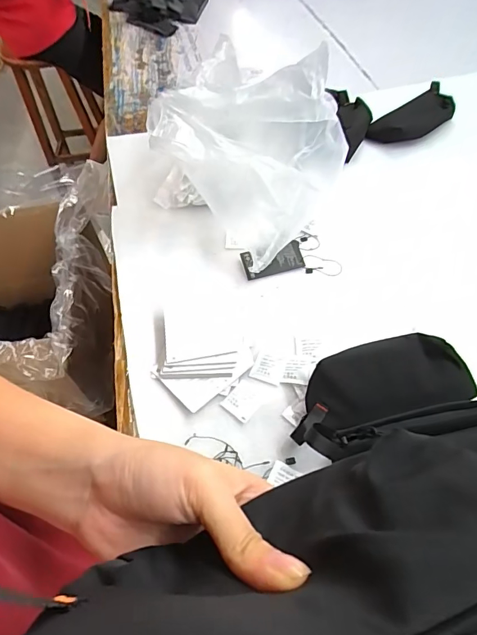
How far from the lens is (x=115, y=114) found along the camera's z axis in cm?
96.2

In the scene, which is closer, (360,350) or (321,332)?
(360,350)

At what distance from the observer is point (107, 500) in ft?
0.647

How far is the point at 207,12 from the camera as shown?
1557 millimetres

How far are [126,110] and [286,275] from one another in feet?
2.076

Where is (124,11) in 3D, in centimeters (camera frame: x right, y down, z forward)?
(-37.8, -101.2, 140.1)

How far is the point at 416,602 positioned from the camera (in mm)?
120

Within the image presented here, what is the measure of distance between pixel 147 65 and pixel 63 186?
16.57 inches

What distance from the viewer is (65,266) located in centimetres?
87.4

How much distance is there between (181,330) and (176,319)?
0.026 m

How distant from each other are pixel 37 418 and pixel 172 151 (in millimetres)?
450

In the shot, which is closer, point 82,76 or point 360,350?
point 360,350

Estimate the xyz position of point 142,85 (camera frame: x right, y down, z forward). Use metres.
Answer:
(-0.245, -0.594, 1.083)

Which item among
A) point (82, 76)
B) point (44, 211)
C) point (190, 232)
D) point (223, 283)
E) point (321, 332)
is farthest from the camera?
point (82, 76)

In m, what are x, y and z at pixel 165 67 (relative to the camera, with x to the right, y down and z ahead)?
(-0.195, -0.671, 1.135)

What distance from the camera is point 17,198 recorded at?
3.362 ft

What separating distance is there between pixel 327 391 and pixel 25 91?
2078 mm

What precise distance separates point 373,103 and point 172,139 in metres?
0.692

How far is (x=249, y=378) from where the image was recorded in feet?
1.751

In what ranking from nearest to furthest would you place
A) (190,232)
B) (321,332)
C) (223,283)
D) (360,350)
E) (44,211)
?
1. (360,350)
2. (321,332)
3. (223,283)
4. (190,232)
5. (44,211)

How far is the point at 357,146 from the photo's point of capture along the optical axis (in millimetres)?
808

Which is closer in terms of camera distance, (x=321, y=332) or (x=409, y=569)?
(x=409, y=569)

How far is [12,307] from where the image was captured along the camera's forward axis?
4.184ft
